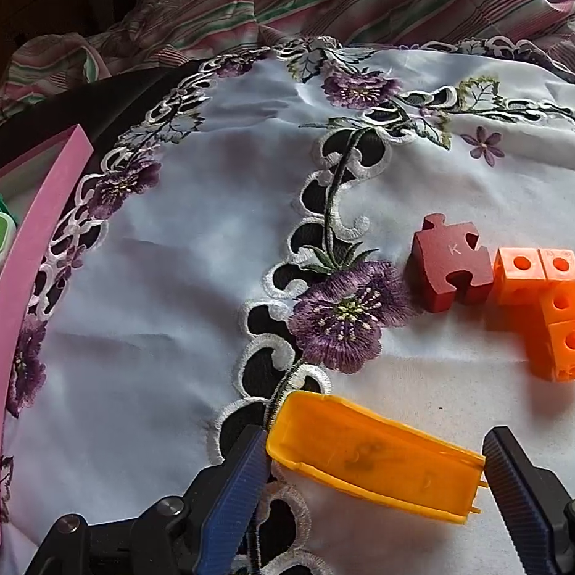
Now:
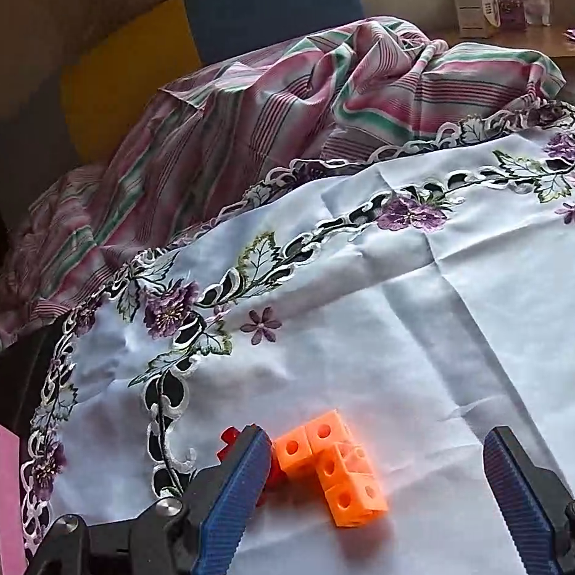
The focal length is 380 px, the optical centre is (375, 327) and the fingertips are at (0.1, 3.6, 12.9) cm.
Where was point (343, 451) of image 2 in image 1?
out of view
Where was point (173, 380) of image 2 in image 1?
[373, 140]
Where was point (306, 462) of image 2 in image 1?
[532, 287]
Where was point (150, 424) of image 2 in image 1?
[317, 172]
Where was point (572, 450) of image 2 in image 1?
out of view
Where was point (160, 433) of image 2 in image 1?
[332, 184]
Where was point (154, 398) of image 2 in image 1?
[339, 147]
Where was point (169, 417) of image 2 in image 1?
[351, 174]
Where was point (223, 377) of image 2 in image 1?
[436, 165]
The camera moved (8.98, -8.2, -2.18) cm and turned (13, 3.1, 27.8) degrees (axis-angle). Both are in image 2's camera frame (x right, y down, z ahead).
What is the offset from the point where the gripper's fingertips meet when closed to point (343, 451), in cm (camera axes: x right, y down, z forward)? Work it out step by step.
In image 1: out of view, so can't triangulate
Estimated depth ≈ 18.2 cm
Right of the camera ≈ -1.6 cm
Down from the camera ≈ 6.2 cm
From the fingertips = (right, down, depth) − fingertips = (-1.6, 6.2, 18.2) − (0.1, 3.6, 12.9) = (-1.7, 2.6, 5.3) cm
Between the fingers? no
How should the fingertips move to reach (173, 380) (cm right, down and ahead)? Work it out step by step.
In image 1: (373, 140)
Lens distortion: too large to triangulate
Estimated depth ≈ 23.3 cm
Right of the camera ≈ -14.0 cm
Down from the camera ≈ 3.6 cm
From the fingertips = (right, down, depth) − fingertips = (-14.0, 3.6, 23.3) − (0.1, 3.6, 12.9) = (-14.1, 0.0, 10.4) cm
Between the fingers? no
